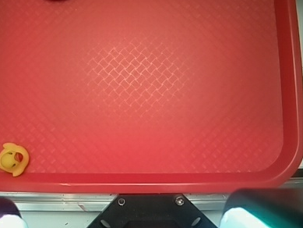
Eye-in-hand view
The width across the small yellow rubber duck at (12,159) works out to 30 mm.
